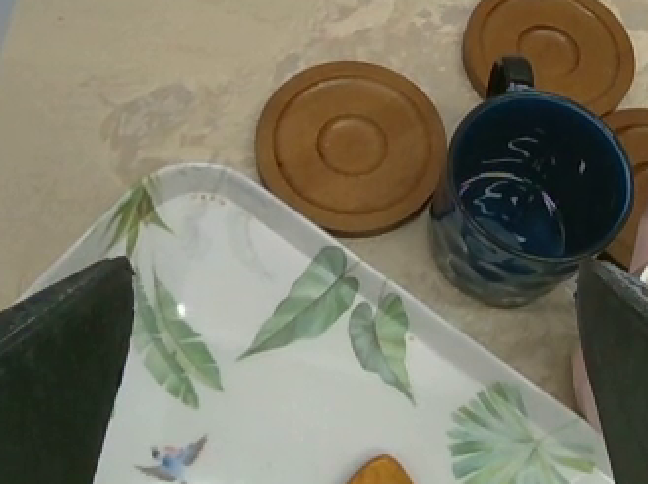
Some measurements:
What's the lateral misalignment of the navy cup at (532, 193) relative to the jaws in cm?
8.4 right
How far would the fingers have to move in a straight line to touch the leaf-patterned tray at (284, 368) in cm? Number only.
25.2
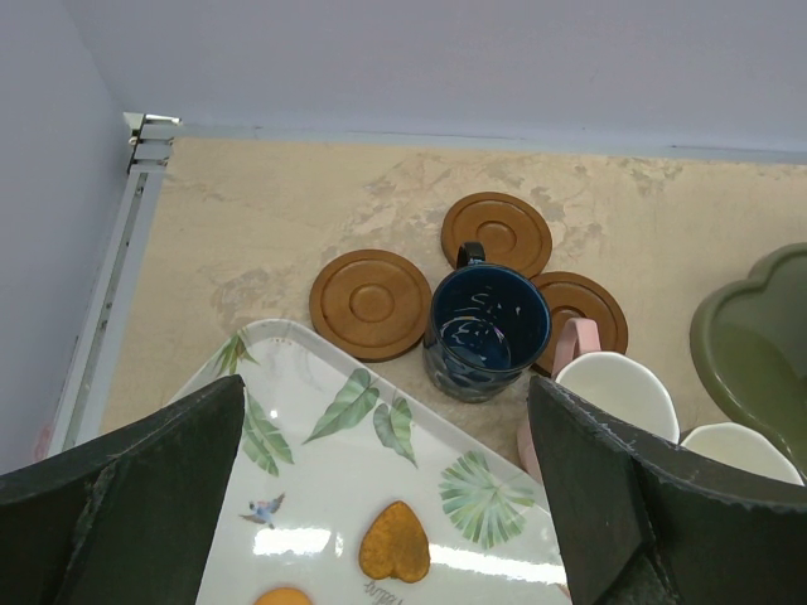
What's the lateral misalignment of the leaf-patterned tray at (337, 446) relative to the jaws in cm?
4.9 left
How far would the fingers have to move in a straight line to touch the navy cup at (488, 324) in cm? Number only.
27.7
